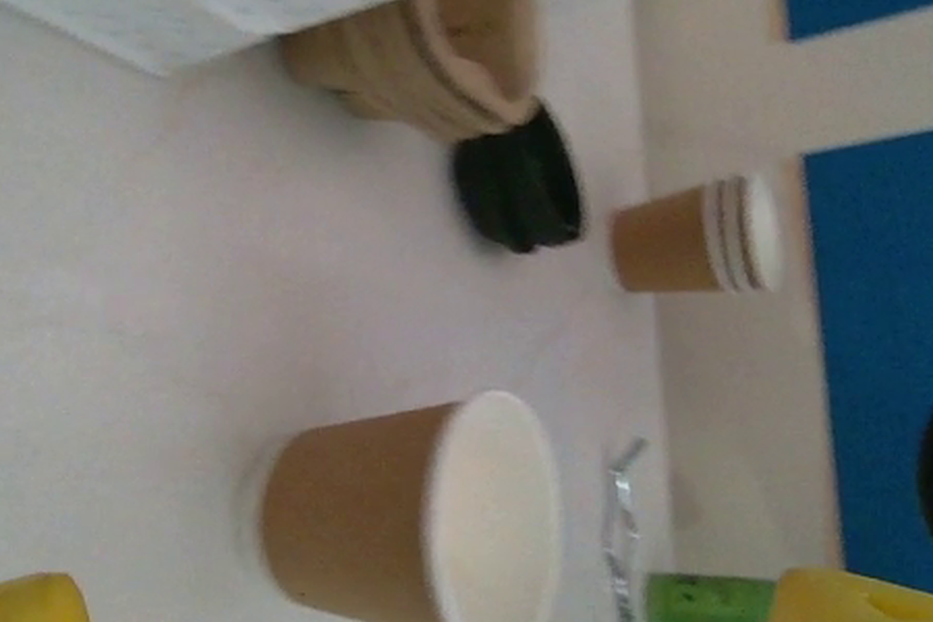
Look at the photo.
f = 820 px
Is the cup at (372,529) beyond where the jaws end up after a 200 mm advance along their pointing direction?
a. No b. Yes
a
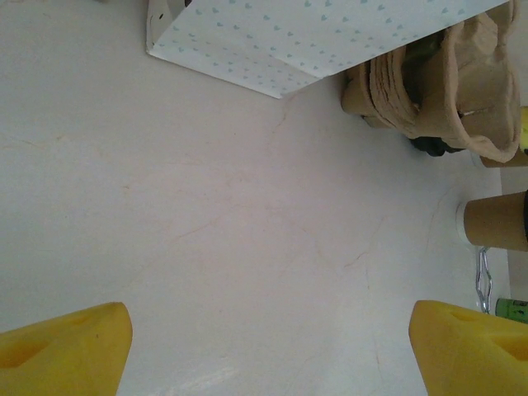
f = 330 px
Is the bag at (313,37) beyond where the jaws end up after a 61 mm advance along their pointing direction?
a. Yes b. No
a
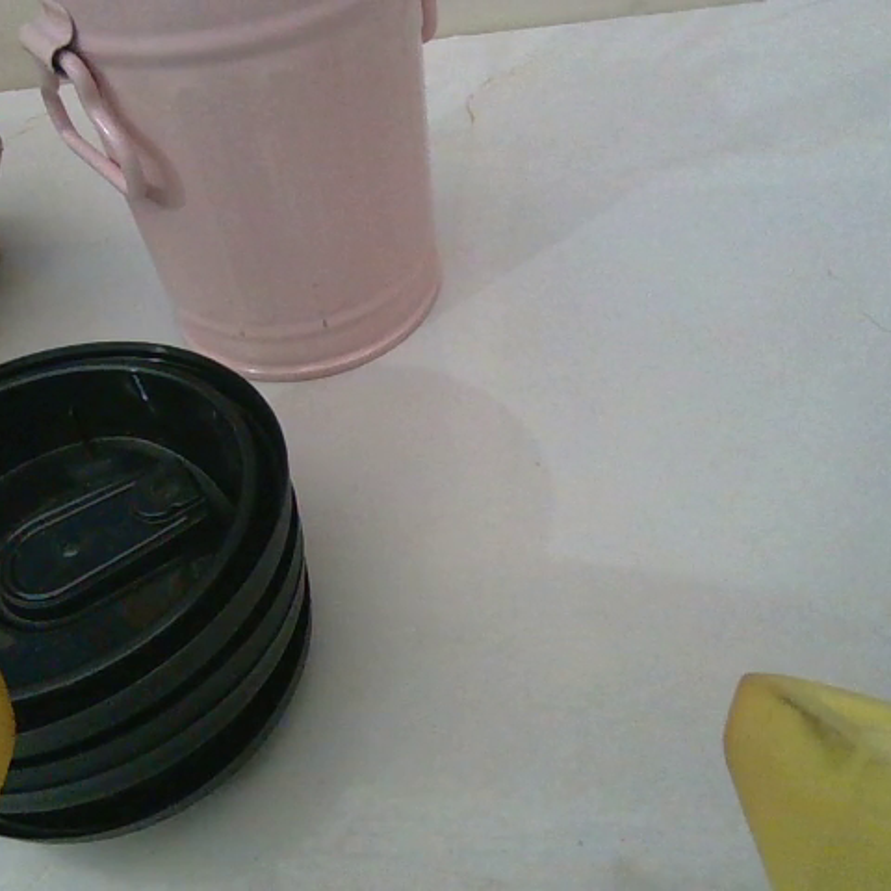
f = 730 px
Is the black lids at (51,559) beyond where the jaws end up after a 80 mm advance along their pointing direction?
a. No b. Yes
a
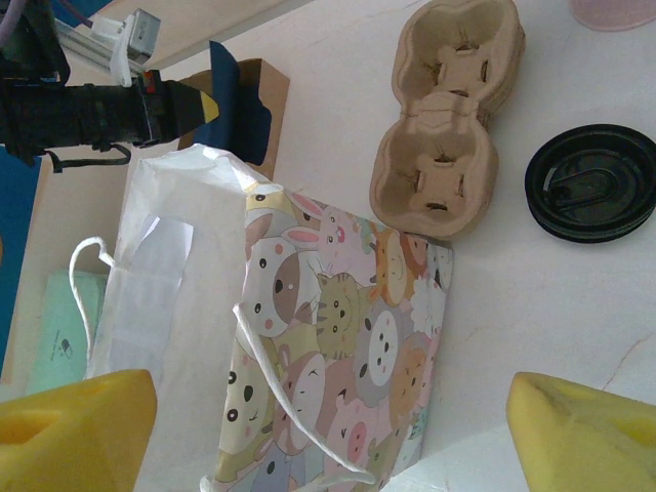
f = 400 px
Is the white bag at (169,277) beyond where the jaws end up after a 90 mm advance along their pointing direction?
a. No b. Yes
b
